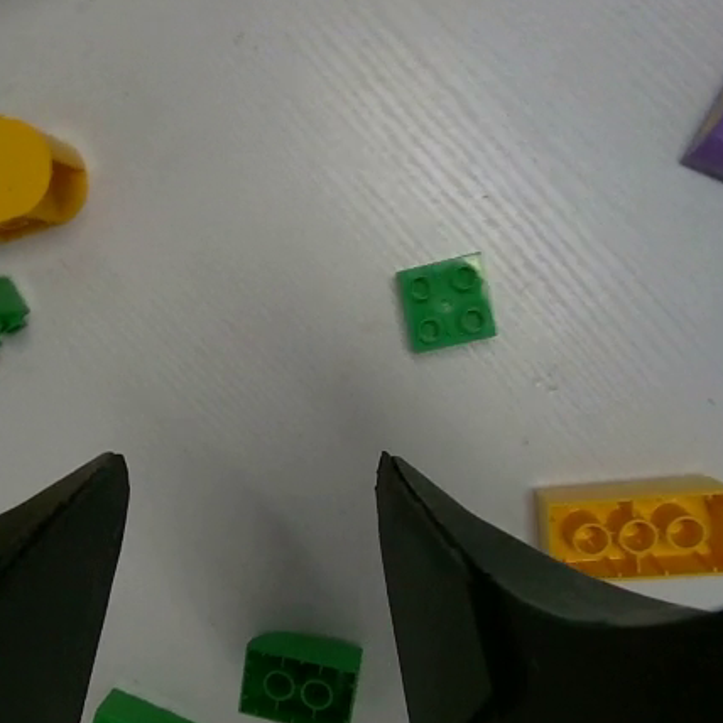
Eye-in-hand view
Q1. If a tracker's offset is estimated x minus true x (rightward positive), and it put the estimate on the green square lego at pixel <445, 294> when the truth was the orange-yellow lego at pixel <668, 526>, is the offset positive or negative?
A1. Negative

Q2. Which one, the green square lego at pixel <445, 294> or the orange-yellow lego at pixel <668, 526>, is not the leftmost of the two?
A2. The orange-yellow lego

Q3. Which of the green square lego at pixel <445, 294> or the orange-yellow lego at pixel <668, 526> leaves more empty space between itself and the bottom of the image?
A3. The green square lego

